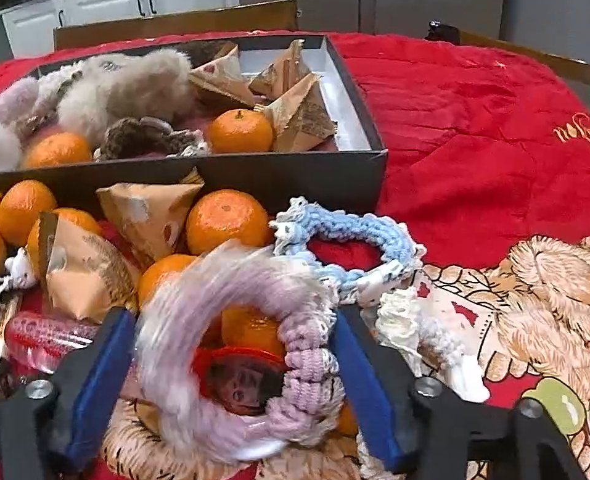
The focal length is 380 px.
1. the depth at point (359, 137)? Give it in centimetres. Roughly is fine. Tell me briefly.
23 centimetres.
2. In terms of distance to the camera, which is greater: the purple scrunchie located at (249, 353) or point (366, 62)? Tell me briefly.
Point (366, 62) sits farther back.
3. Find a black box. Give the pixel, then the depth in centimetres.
(354, 168), 19 centimetres
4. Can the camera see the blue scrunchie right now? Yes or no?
yes
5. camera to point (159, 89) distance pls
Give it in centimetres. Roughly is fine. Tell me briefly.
Estimated at 22 centimetres.
